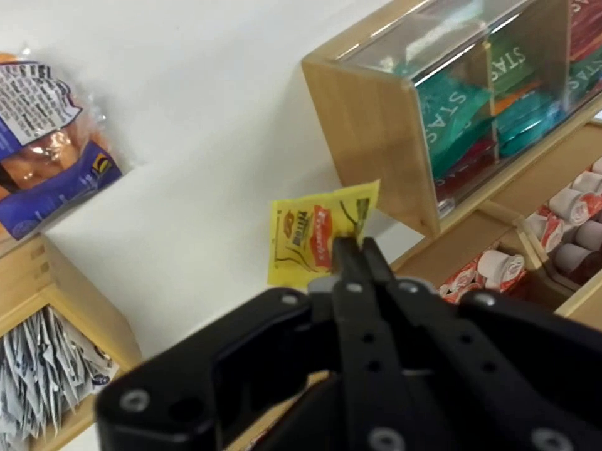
Which is nearer to us in this shot, pixel (x=209, y=196) or the yellow sachet at (x=301, y=238)? Answer in JSON.
=> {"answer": "yellow sachet at (x=301, y=238)"}
From where this photo was taken, how far away is the point at (x=370, y=138) in centimetres? Round it. Answer in JSON.
=> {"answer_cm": 28}
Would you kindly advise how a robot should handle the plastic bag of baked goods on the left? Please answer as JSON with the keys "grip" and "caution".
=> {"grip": "hold gently by the loose plastic of the bag", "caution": "avoid squeezing, as the soft contents could be crushed"}
What distance separates the white table at (x=189, y=138) from the camera in centimetres? Round it. Answer in JSON.
=> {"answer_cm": 28}
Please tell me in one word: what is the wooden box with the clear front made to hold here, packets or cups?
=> Packets
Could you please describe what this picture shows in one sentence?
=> A black gripper holds a small packet above a white surface, surrounded by wooden organizers of packets and small cups, with a bag of baked goods off to the left.
